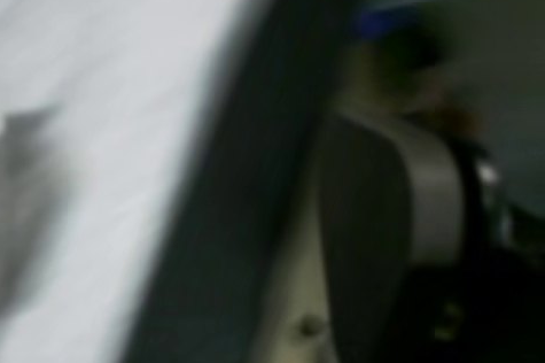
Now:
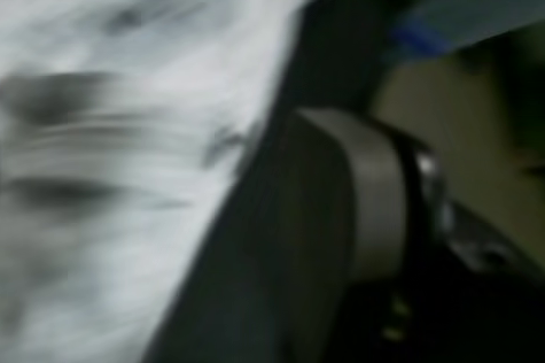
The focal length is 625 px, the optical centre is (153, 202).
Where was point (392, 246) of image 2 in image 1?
on the gripper
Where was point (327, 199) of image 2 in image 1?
on the gripper
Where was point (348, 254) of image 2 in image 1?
on the gripper
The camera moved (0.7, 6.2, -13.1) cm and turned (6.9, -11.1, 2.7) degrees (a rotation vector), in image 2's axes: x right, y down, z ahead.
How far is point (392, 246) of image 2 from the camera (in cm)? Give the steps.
In image 1: it moves with the camera, so can't triangulate
Estimated depth ≈ 7.5 cm
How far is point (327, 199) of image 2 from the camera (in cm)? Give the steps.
In image 1: it moves with the camera, so can't triangulate
Estimated depth ≈ 8.4 cm
